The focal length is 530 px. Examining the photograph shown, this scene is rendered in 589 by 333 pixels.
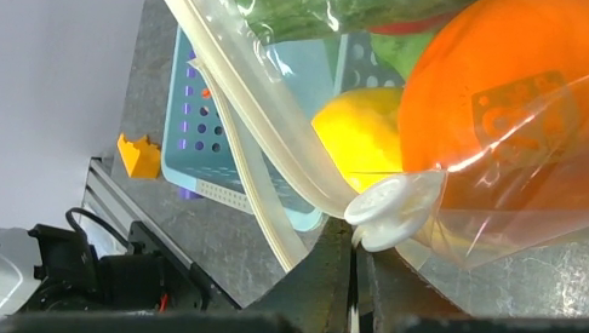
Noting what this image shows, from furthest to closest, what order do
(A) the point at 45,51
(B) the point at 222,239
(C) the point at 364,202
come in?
(A) the point at 45,51
(B) the point at 222,239
(C) the point at 364,202

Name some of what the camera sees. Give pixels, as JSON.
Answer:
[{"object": "zipper", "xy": [213, 51]}]

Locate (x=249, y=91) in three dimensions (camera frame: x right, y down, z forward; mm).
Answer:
(-10, -17, 119)

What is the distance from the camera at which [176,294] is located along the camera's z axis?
0.565 m

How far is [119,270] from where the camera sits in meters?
0.566

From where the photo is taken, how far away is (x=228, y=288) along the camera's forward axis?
0.513m

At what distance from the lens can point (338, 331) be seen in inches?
2.70

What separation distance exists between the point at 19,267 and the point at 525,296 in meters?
0.415

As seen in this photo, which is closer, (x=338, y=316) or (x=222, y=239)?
(x=338, y=316)

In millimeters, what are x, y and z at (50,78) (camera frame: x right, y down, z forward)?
(-336, -124, 775)

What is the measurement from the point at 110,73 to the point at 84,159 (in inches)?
5.47

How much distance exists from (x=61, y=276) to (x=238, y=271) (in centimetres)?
15.8

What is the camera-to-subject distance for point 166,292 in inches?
22.86

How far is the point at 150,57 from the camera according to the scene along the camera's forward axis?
0.696 metres

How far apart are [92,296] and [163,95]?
24.9 centimetres

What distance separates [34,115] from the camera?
2.561 ft

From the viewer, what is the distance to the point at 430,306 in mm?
80

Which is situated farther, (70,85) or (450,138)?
(70,85)
